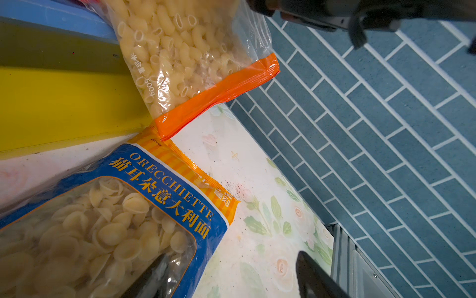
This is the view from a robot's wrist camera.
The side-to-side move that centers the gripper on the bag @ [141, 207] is 8.9 cm to the left.
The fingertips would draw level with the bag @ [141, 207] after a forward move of 7.1 cm.
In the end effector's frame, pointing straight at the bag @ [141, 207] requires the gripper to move down.
